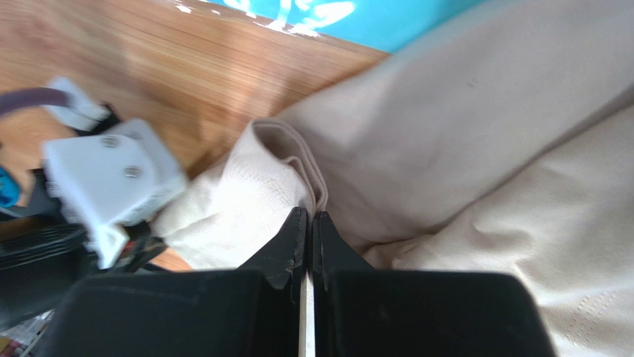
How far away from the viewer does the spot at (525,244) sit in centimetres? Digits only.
13.6
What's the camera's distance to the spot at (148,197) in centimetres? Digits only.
16.1
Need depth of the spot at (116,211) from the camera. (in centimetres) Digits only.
15.0
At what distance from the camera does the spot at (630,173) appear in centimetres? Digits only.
10.9
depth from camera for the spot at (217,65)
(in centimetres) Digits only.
14.9
